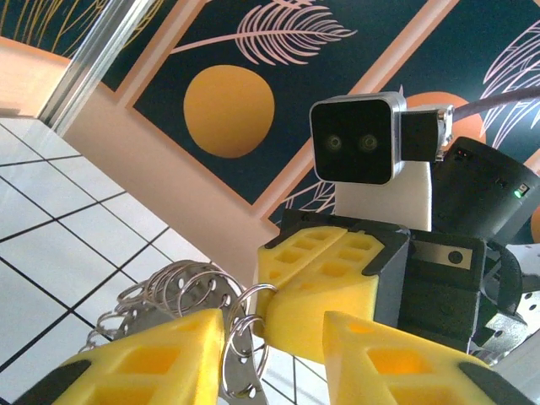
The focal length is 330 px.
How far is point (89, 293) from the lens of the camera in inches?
14.29

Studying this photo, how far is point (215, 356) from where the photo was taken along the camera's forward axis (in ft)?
0.270

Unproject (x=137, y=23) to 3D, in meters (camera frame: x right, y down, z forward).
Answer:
(-0.246, -0.339, 0.618)

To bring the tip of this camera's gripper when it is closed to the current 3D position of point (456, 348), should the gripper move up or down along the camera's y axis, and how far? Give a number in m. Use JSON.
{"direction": "down", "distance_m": 0.028}

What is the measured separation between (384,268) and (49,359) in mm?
297

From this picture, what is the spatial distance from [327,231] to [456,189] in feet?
0.360

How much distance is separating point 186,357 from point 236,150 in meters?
0.620

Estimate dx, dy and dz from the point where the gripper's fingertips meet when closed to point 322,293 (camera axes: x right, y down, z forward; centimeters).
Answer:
(1.6, -0.6, 1.1)

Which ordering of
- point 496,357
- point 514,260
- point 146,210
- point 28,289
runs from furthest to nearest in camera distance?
point 146,210, point 28,289, point 514,260, point 496,357

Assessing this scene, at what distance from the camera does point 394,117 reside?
0.496 feet

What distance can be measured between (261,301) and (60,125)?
71.2cm

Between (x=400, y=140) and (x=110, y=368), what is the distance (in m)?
0.148

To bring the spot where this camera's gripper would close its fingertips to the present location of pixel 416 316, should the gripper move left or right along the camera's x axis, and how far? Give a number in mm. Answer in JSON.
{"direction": "right", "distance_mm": 67}

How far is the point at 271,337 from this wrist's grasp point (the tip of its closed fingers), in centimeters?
1.3

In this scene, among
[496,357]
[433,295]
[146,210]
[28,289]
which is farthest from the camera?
[146,210]

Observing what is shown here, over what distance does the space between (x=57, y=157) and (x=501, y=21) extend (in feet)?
2.621

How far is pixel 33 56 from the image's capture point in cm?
52.5

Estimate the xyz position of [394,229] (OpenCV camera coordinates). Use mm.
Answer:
(56, 11, 148)

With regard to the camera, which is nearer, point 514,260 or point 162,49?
point 514,260

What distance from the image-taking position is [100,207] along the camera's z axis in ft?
1.660

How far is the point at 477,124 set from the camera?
2.079 ft

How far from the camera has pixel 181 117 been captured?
0.658 m

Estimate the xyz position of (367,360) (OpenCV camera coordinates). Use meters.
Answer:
(0.019, 0.031, 0.065)

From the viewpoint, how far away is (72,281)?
0.359 metres

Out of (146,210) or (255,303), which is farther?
(146,210)

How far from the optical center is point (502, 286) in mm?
255

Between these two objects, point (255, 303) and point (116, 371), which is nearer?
point (116, 371)
